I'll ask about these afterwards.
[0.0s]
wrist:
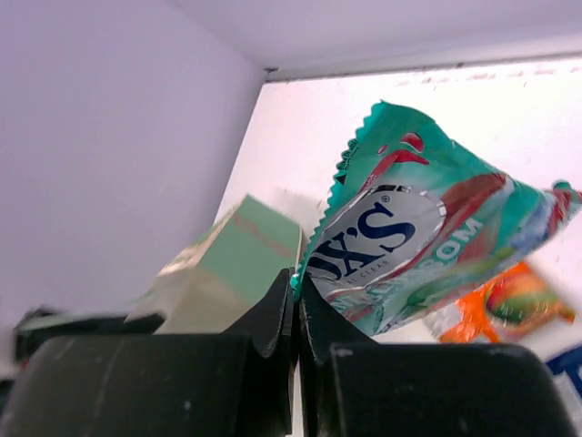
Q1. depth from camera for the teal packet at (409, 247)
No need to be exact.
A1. 0.14 meters.

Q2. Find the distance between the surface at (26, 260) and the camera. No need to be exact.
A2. 0.63 meters.

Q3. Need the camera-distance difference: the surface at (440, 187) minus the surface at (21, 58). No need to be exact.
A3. -0.43 meters.

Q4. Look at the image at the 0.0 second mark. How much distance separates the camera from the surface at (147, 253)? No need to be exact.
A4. 0.78 meters.

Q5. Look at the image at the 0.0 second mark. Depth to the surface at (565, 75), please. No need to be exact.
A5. 0.38 meters.

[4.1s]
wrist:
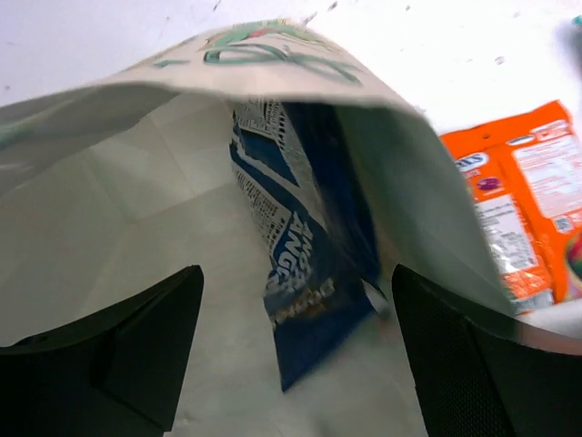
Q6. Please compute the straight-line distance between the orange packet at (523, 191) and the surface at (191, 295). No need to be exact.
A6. 0.28 meters.

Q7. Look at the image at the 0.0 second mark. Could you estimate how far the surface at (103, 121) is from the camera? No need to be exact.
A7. 0.66 meters.

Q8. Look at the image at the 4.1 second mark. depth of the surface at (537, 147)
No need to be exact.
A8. 0.30 meters.

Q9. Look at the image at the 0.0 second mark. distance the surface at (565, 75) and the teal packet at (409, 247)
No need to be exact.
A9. 0.38 meters.

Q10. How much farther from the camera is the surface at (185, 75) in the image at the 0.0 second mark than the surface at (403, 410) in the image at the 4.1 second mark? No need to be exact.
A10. 0.43 meters.

